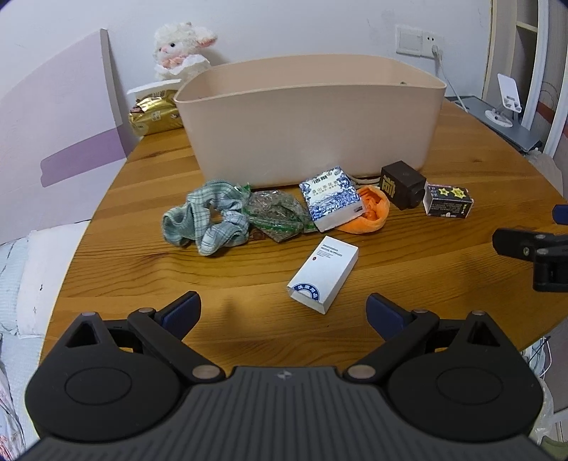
> The white box at (318, 281): how wide?
0.034 m
> Tell which is farther away: the white box at (318, 281) or the white plush lamb at (178, 58).
the white plush lamb
> How long would a straight line from the white box at (318, 281) to the beige bin at (273, 120) be?
0.148 m
> Measure the white plush lamb at (178, 58) to the orange cloth at (377, 205), straight line.
0.542 m
